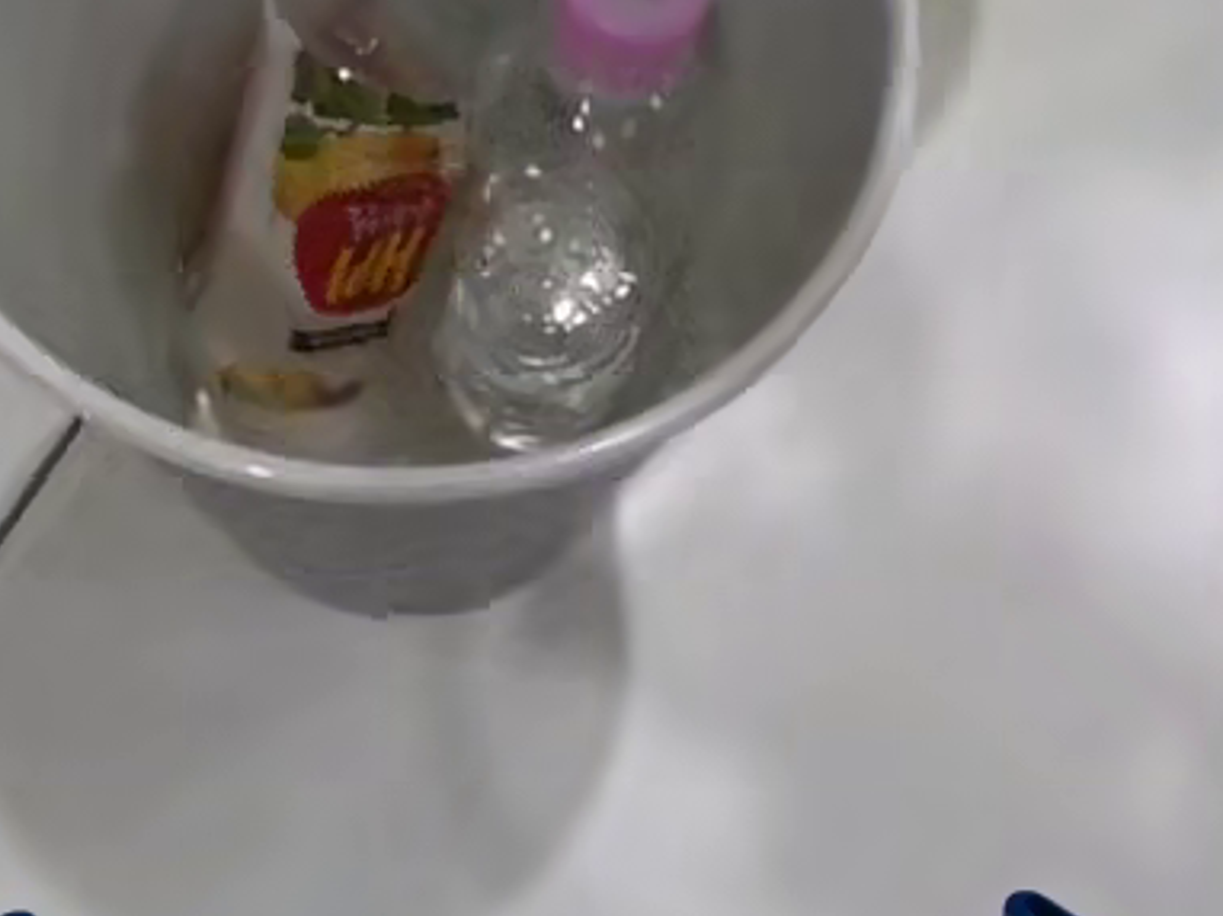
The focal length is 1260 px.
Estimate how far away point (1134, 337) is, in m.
0.49
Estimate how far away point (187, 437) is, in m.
0.22
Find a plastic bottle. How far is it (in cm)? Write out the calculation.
Position in the image: (581, 190)
Opposite edges: (476, 153), (692, 213)
Apparent span = sqrt((692 - 476)^2 + (213 - 153)^2) = 224 px
Actual span ≈ 5.9 cm
Depth = focal length * actual span / apparent span = 1260 * 5.9 / 224 = 33.2 cm
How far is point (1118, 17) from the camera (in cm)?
52.7
